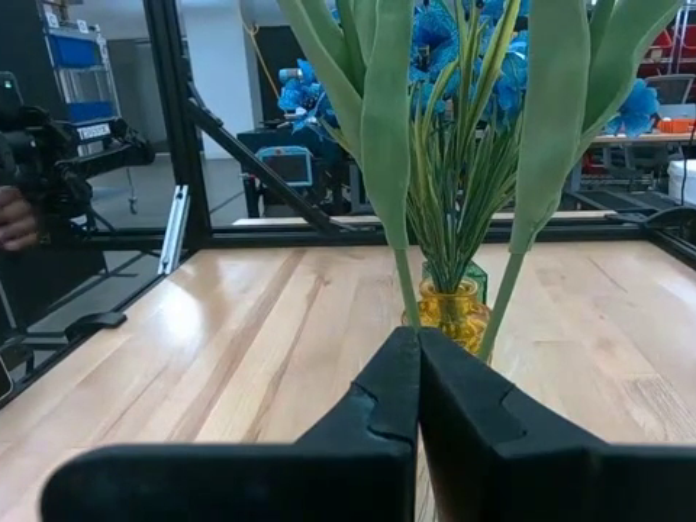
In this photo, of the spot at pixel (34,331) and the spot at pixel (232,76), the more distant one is the spot at pixel (232,76).
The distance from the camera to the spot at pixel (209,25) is 16.4 ft.
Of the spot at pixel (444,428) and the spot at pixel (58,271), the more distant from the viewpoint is the spot at pixel (58,271).
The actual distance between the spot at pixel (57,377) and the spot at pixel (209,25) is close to 17.6 ft.
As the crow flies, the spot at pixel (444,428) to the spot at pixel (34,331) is 9.7 ft.
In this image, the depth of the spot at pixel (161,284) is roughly 2.1 ft.
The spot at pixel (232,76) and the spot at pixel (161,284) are 16.3 ft apart.
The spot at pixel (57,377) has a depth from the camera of 1.5 ft.
